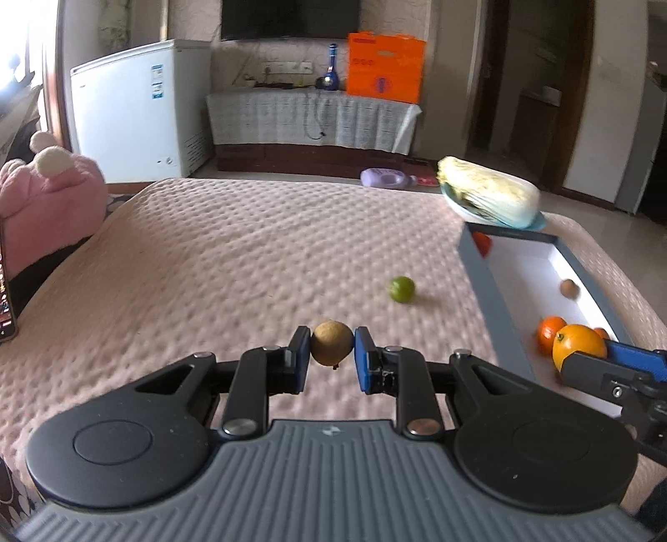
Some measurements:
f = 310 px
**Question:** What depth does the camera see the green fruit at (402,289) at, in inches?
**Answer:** 12.3 in

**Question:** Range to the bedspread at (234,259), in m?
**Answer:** 0.366 m

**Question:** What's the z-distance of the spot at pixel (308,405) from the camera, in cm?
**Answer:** 22.2 cm

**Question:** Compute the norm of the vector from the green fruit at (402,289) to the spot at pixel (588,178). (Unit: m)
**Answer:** 2.915 m

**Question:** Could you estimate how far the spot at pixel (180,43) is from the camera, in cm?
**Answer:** 122.6 cm

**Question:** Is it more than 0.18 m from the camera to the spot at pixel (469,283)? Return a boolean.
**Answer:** true

